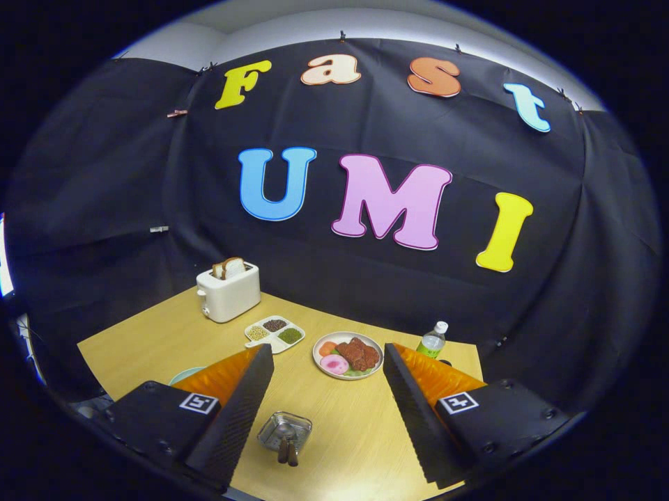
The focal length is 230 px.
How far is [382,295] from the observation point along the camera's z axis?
78.0 cm

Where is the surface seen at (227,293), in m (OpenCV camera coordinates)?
(-0.337, 0.154, 0.652)

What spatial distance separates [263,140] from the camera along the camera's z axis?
704mm

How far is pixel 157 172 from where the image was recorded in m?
0.813

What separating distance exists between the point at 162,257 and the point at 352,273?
98.0 cm

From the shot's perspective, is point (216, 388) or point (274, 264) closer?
point (216, 388)

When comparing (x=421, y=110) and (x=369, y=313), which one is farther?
(x=369, y=313)

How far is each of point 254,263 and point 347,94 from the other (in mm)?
803

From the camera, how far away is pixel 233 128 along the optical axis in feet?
2.354

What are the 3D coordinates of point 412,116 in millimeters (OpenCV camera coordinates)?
(239, -480, 562)

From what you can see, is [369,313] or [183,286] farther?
[183,286]

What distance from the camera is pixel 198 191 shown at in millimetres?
863

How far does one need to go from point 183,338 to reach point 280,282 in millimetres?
451

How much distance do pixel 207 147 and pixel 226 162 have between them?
0.166 meters

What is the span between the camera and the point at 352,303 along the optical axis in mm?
821

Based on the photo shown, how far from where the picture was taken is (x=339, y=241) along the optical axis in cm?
75.8

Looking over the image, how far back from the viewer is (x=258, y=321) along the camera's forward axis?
0.692m
